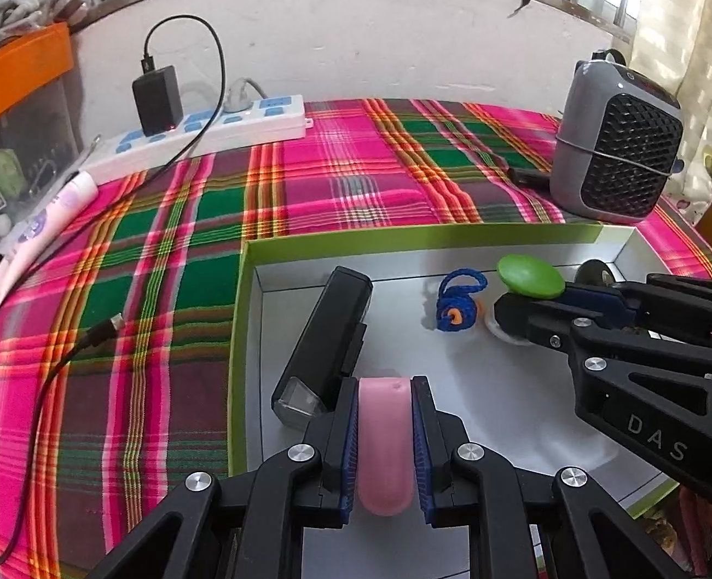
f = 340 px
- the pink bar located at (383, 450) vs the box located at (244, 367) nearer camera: the pink bar
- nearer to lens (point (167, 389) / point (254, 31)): point (167, 389)
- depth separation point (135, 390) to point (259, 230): 7 centimeters
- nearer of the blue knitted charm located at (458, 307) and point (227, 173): the blue knitted charm located at (458, 307)
